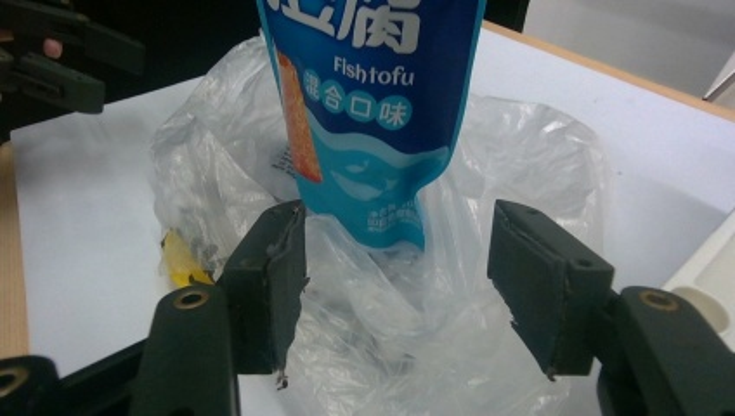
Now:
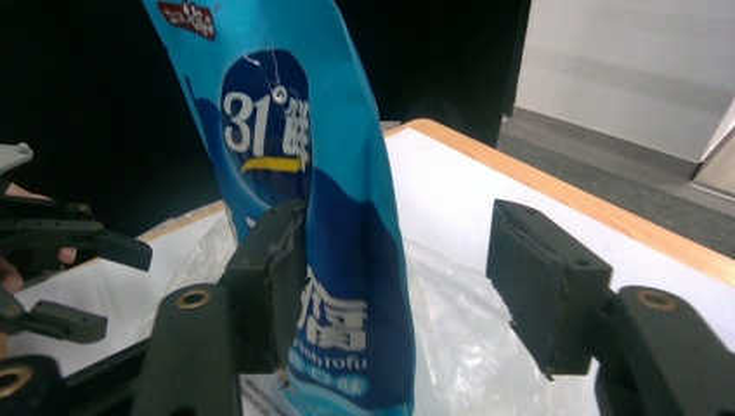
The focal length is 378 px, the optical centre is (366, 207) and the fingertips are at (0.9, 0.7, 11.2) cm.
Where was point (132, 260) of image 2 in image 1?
[124, 62]
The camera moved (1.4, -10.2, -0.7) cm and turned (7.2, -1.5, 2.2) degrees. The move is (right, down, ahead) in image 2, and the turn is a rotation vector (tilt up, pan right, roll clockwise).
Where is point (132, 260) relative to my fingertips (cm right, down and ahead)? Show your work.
Match in image 1: (124, 62)
Lens distortion: small
Corrected for the turn = (124, 62) rotated by (-7.2, 1.5, -2.2) degrees = (142, 125)
Disparity in y = 125 − 260 = -135 px
Pixels from centre = 125 − 207 = -82 px
Depth = (focal length × move down − pixels from centre × move ahead) ÷ disparity = (378 × (-10.2) − (-82) × (-0.7)) ÷ (-135) = (-3855.6 − 57.4) ÷ (-135) = -3913 ÷ (-135) = 29.0 cm
Right of the camera ≈ -18.1 cm
Down from the camera ≈ 4.1 cm
Offset = (right, down, depth) − fingertips = (-18.1, 4.1, 29.0) − (0.9, 0.7, 11.2) = (-19.0, 3.4, 17.8) cm
Would the fingertips close on that exact spot? no
